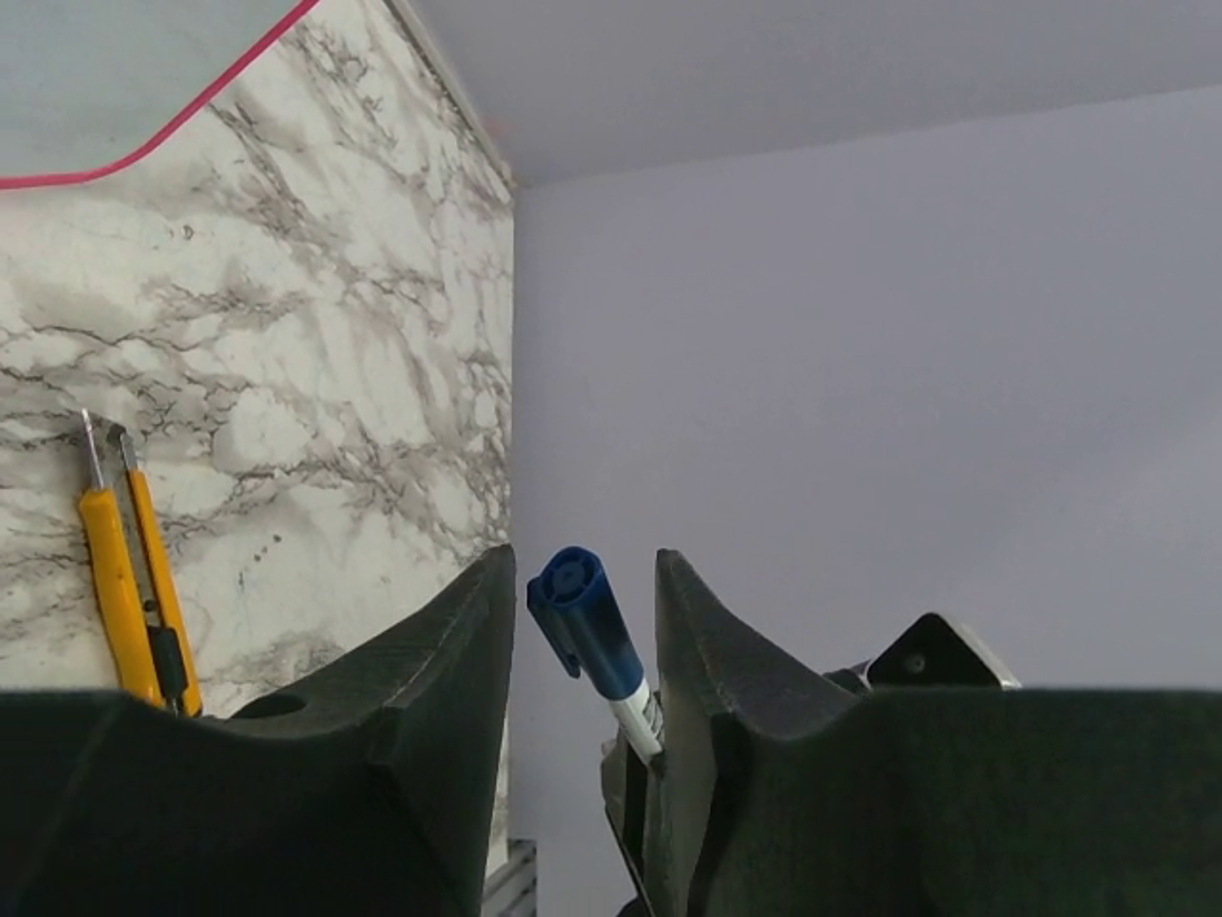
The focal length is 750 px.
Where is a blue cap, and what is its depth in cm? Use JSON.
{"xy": [583, 619], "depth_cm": 13.0}
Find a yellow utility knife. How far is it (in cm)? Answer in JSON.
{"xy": [125, 595], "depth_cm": 30.4}
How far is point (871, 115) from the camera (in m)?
0.79
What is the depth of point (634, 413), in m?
0.82
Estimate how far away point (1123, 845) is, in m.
0.03
